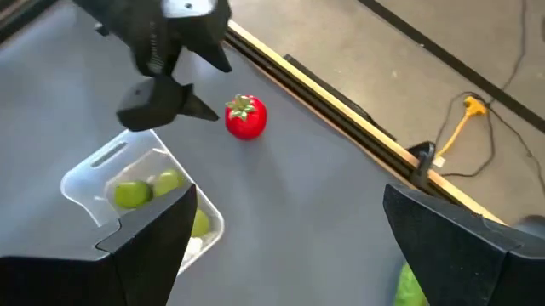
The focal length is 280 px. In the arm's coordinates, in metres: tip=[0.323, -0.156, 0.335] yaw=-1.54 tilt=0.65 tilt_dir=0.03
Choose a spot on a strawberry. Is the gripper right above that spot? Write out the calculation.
Strawberry: pixel (245, 117)
Going straight down, the gripper lands at: (278, 227)
Gap right in the picture ≈ -0.049 m
Gap up in the picture ≈ 0.158 m
Picture right, in the arm's axes = (cos(yaw), sin(yaw)) = (cos(-1.54), sin(-1.54)) = (0.031, -1.000)
Picture up, in the arm's axes = (-sin(yaw), cos(yaw)) = (1.000, 0.031)
Move = gap right × picture right + gap up × picture up = -0.049 × (0.031, -1.000) + 0.158 × (1.000, 0.031) = (0.156, 0.054) m
Target = tip + move = (0.323, -0.156) + (0.156, 0.054) = (0.479, -0.102) m
Length of the move = √(0.156² + 0.054²) = 0.165 m
Lined up (within 0.02 m)? 0.165 ≥ 0.02, so no
